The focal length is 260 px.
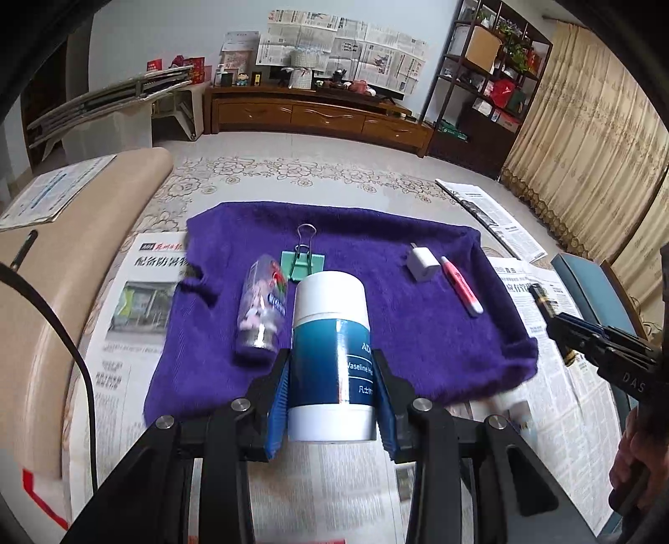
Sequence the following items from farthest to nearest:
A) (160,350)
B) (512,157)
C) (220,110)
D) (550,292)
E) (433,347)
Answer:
1. (512,157)
2. (220,110)
3. (550,292)
4. (433,347)
5. (160,350)

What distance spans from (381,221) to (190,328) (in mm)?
234

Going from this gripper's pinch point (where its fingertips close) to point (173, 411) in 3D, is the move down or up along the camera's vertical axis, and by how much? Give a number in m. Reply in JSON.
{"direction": "down", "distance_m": 0.043}

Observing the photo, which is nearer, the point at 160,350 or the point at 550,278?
the point at 160,350

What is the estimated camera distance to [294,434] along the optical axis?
0.271 feet

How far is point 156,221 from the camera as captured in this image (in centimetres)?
27.1

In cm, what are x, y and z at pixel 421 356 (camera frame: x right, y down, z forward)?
(8.2, 5.9, 21.7)

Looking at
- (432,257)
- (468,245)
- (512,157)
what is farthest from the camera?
(512,157)

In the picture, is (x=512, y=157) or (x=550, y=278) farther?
(x=512, y=157)

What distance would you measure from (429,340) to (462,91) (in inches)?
106.53

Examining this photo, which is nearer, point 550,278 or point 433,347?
point 433,347

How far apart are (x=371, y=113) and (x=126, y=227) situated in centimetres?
196.3

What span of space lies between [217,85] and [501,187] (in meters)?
2.80

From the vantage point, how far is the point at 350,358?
0.09 m

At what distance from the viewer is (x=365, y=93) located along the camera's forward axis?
1.49 meters

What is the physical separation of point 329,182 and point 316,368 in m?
0.37

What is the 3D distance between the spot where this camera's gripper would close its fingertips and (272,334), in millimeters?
62

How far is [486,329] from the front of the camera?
0.830 feet

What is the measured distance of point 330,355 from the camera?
92mm

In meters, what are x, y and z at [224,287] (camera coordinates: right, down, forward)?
(-0.097, -0.003, 0.223)

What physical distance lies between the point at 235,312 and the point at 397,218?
0.21 meters

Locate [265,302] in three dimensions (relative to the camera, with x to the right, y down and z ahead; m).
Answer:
(-0.047, 0.008, 0.183)

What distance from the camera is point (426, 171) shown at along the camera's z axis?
1721mm

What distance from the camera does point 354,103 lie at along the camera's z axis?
157.2 centimetres

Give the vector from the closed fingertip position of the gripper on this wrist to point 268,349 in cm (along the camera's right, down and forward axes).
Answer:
(-4.2, 0.5, 4.0)

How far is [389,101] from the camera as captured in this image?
1.65 meters

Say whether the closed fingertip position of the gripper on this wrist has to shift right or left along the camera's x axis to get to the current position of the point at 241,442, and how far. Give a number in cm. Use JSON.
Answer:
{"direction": "left", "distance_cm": 2.5}
